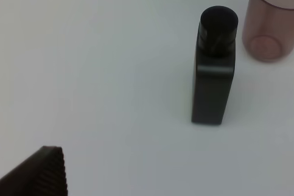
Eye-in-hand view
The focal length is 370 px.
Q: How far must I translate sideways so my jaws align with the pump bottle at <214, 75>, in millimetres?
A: Right: 33 millimetres
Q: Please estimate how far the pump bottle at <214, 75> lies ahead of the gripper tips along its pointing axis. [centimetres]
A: Approximately 18.4 centimetres
